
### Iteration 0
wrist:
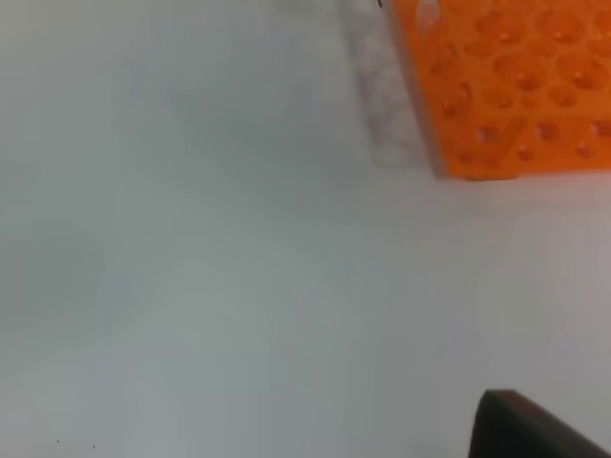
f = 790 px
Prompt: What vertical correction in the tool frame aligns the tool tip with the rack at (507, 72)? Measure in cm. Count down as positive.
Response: -0.3


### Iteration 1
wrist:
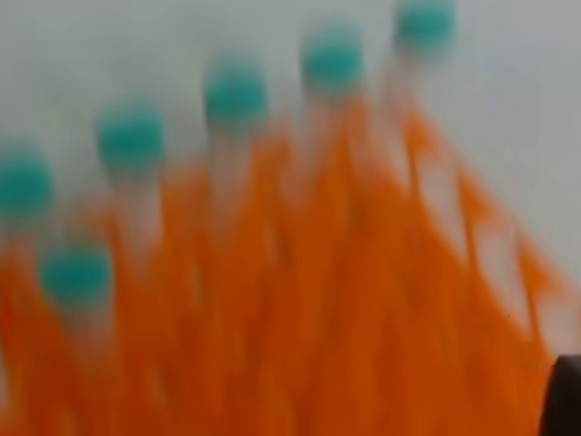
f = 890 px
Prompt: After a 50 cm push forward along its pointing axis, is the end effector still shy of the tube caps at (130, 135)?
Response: No

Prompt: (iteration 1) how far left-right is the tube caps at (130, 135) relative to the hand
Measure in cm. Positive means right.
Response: -5.2

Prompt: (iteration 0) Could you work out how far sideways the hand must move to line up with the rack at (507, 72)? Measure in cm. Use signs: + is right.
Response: +15.7

